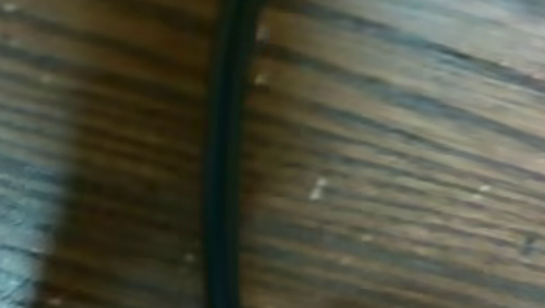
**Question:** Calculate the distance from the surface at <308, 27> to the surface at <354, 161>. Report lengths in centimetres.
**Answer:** 1.8 cm

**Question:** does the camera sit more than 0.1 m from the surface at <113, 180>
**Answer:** no

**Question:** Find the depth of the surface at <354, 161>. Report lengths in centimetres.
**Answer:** 8.3 cm

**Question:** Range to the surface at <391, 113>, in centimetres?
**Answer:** 8.1 cm

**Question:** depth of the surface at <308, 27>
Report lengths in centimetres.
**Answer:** 7.7 cm

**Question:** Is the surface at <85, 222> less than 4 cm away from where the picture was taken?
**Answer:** no

